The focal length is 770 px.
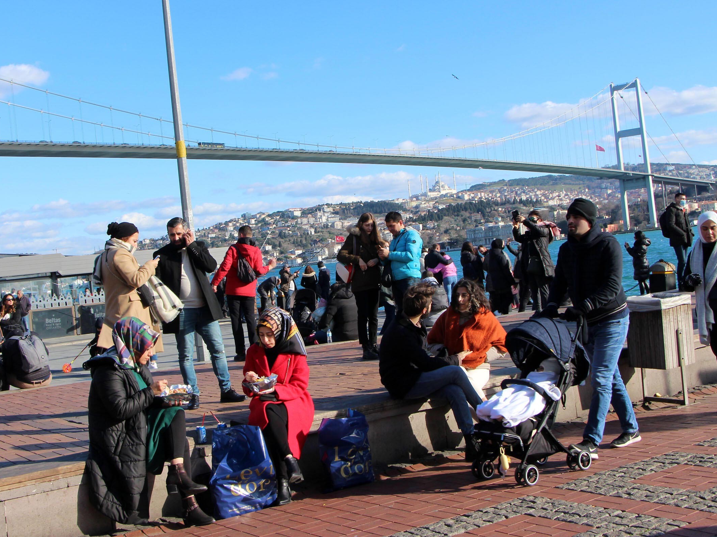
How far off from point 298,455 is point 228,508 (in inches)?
22.7

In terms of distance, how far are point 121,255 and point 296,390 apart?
5.74 feet

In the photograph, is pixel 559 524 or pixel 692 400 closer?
pixel 559 524

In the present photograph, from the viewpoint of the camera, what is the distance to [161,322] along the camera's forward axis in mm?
6206

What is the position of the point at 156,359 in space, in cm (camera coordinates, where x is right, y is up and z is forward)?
(-320, -144, 1217)

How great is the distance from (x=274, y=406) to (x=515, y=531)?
1.72 metres

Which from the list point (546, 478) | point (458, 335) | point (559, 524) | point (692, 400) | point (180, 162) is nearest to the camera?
point (559, 524)

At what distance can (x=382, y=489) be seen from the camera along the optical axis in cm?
522

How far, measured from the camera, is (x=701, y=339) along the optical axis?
6.81 metres

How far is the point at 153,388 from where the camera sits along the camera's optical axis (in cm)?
467

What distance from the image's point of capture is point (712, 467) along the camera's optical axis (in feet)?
16.3

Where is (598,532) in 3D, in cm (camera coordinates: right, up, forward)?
(119, -132, 394)

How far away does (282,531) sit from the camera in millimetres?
4450

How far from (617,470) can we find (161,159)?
134ft

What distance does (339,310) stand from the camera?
11828 mm

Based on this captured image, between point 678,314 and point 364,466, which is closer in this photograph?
point 364,466

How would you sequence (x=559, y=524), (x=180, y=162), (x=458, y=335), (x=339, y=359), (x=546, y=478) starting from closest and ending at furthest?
(x=559, y=524) → (x=546, y=478) → (x=458, y=335) → (x=339, y=359) → (x=180, y=162)

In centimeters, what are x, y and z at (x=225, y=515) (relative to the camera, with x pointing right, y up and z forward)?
(-82, -153, 477)

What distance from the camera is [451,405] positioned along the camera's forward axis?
575cm

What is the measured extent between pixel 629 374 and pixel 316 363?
140 inches

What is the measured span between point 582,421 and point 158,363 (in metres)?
6.64

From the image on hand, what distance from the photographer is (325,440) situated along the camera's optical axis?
522 centimetres

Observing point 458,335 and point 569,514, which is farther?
point 458,335
